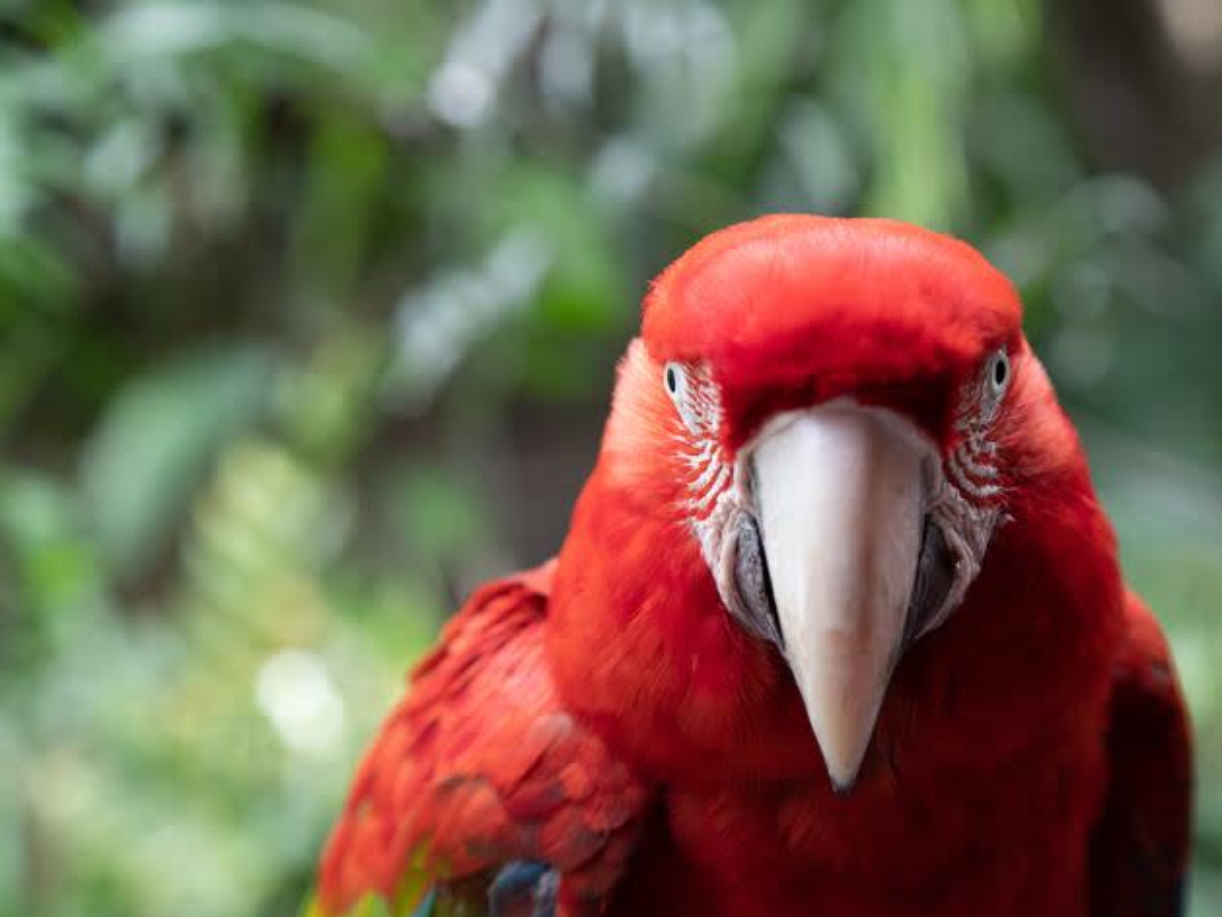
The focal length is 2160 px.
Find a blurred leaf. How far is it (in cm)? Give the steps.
Pixel: (164, 446)
Edge pixels: (100, 542), (236, 347)
Size in pixels = √((236 - 100)² + (542 - 347)²) = 238 px
Physical size ≈ 14.0 cm
Distance = focal length × physical size / size in pixels = 2160 × 14.0 / 238 = 127.1 cm
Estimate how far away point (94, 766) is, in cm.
104.9
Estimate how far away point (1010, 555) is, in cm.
54.8
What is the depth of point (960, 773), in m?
0.57
